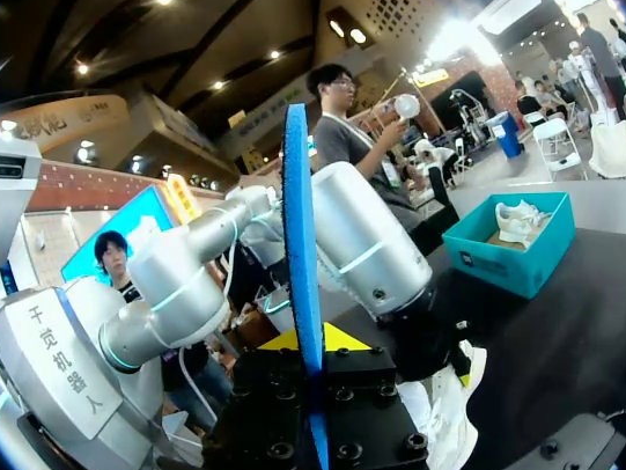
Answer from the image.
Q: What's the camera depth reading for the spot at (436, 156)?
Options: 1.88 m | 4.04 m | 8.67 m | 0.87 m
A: 4.04 m
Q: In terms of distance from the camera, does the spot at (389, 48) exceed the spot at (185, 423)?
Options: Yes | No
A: Yes
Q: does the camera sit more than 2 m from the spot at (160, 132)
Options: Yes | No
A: Yes
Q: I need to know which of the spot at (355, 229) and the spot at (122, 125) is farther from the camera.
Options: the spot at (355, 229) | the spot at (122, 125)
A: the spot at (122, 125)
